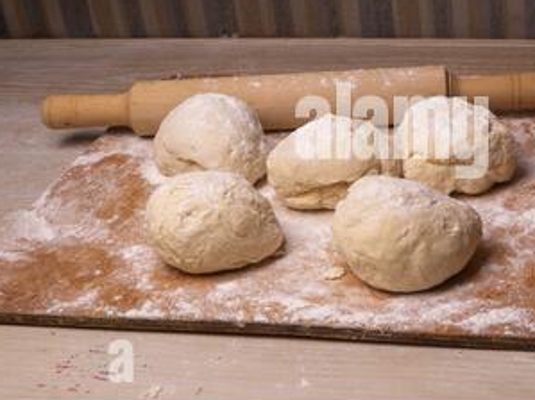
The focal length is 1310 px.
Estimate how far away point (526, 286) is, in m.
0.861
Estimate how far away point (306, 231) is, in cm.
94.1
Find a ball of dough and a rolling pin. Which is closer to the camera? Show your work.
Ball of dough: pixel (403, 234), depth ≈ 86.2 cm
Rolling pin: pixel (292, 91), depth ≈ 107.2 cm
Depths: 86.2 < 107.2
Answer: ball of dough
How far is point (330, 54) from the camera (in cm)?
123.2
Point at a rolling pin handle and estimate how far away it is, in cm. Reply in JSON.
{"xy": [510, 90], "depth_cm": 107.3}
